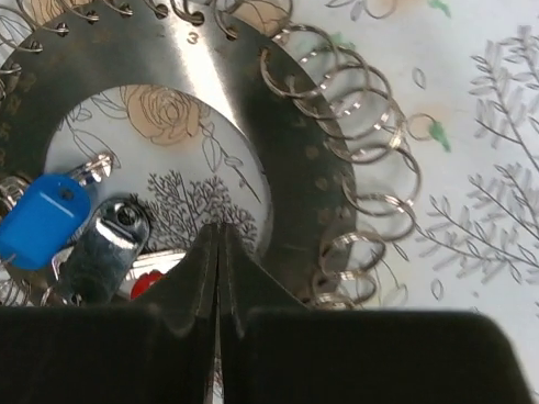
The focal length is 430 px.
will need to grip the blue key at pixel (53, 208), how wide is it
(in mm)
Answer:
22
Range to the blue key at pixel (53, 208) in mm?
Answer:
150
